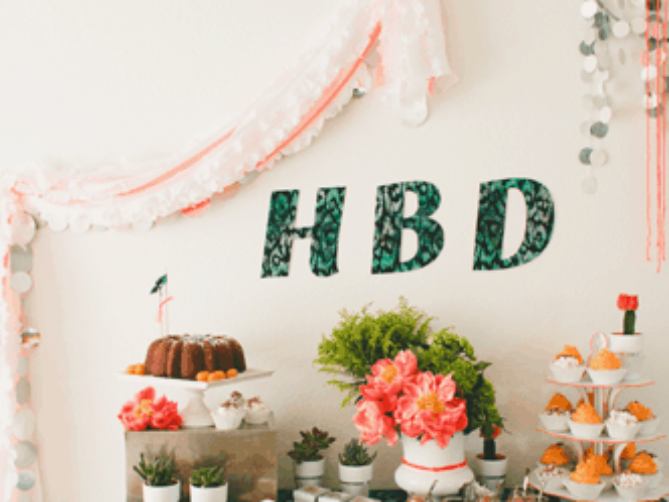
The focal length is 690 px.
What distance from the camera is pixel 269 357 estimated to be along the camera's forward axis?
198cm

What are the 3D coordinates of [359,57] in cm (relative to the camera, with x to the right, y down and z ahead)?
(7, -54, 194)

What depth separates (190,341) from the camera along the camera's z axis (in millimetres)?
1705

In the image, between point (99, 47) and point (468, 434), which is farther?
point (99, 47)

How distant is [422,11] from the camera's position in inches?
74.6

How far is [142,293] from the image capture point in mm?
2000

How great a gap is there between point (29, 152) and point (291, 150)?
0.81 m

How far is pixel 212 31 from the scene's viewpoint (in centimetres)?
204

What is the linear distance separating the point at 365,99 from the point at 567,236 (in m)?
0.69

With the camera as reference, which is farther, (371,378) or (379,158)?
(379,158)

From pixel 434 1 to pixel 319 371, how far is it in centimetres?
108

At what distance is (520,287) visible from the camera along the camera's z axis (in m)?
1.94

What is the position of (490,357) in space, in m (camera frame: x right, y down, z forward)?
(0.44, 0.30, 1.94)

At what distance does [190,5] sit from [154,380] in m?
1.12

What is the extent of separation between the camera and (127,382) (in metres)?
1.99

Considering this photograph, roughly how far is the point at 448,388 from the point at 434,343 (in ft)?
0.57

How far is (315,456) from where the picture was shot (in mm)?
1799

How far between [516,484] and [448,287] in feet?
1.88

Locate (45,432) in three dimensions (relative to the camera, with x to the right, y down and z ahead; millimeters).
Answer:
(-864, 542, 1997)

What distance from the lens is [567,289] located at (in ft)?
6.34

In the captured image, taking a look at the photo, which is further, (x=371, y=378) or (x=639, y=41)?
(x=639, y=41)
